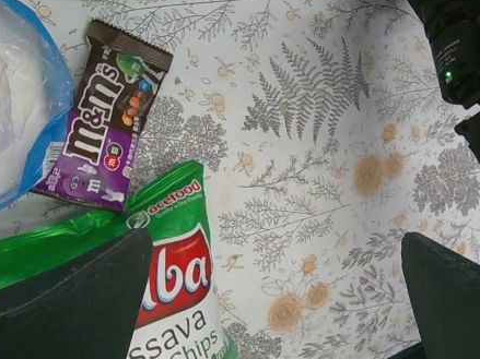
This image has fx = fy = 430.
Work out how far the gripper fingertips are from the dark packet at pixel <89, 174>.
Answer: Around 7.4 inches, I'd say.
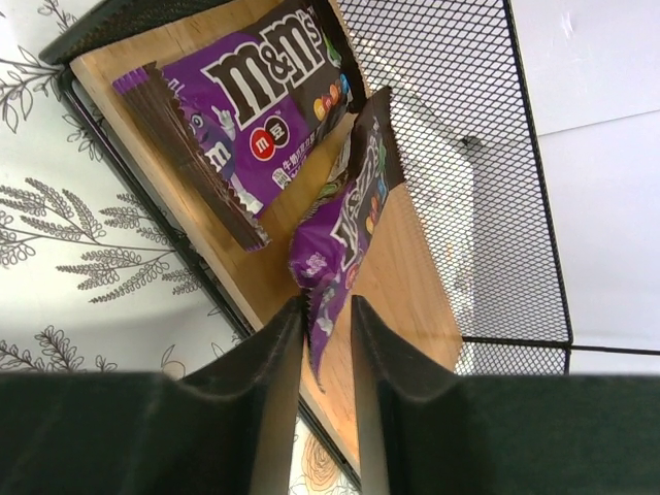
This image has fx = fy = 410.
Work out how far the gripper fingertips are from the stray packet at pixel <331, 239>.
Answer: Around 1.0 inches, I'd say.
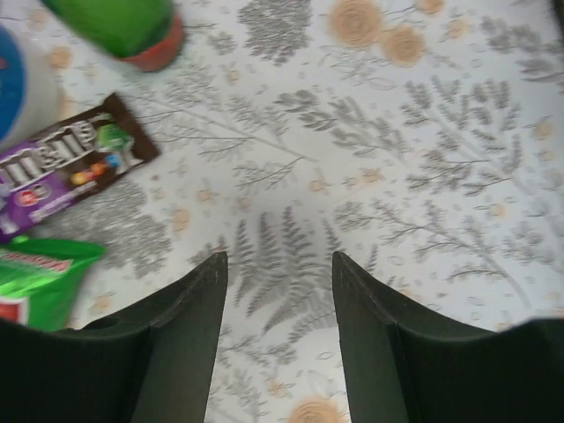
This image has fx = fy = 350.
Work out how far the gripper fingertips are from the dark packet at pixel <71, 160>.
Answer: Around 8.0 inches, I'd say.
